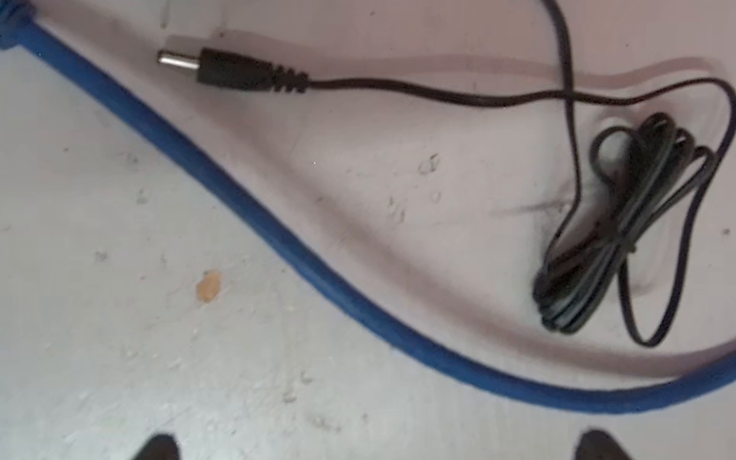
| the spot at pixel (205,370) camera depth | 17 cm |
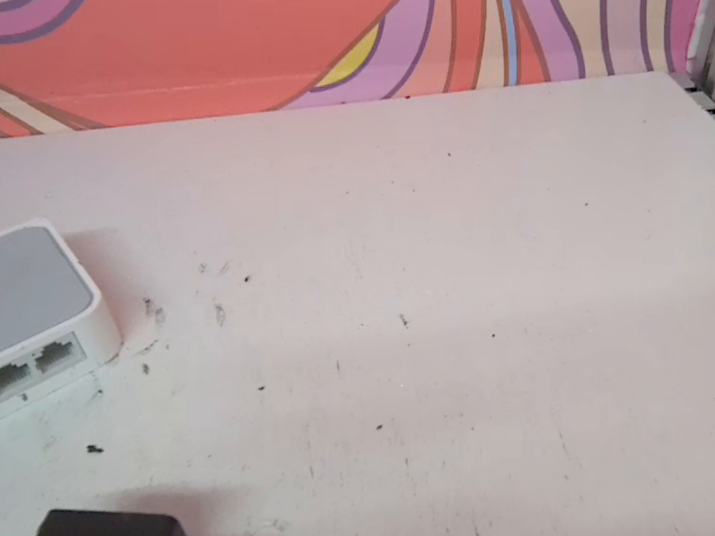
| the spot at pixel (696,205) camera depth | 29 cm |
